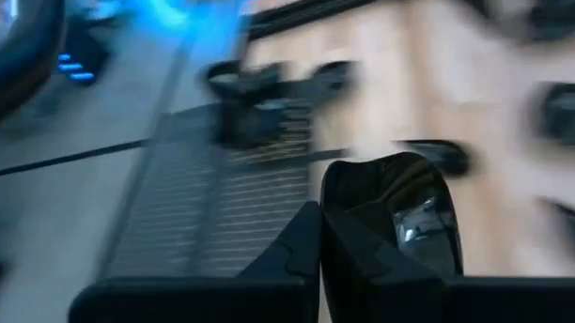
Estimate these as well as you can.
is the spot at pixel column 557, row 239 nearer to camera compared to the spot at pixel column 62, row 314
yes

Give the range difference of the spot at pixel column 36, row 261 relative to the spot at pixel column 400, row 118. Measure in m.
approx. 1.60 metres

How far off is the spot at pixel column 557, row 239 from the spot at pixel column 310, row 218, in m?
approx. 0.34 metres

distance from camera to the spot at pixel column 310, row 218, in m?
approx. 0.09 metres

